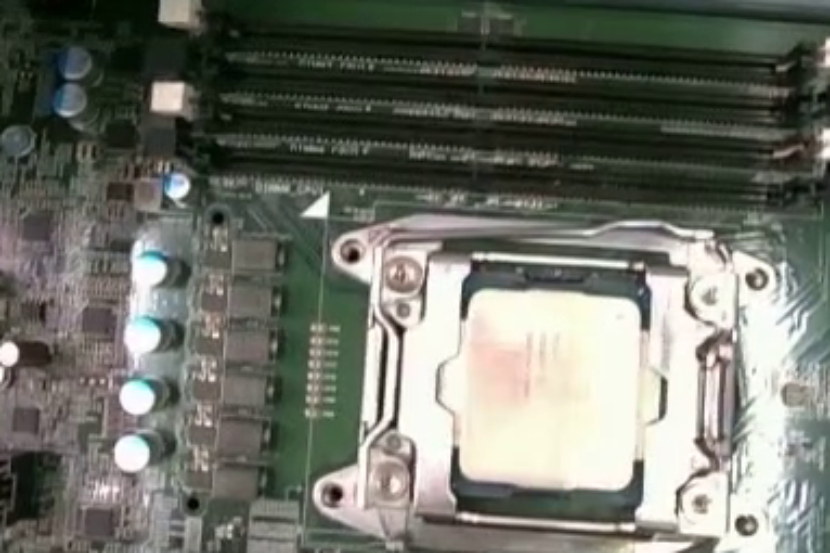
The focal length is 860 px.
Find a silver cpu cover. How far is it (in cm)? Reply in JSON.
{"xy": [406, 395], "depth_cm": 19.2}
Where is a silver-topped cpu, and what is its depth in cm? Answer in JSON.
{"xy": [549, 374], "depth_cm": 19.0}
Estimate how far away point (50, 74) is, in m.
0.20
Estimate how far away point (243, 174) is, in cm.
20.0
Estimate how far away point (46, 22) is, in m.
0.21
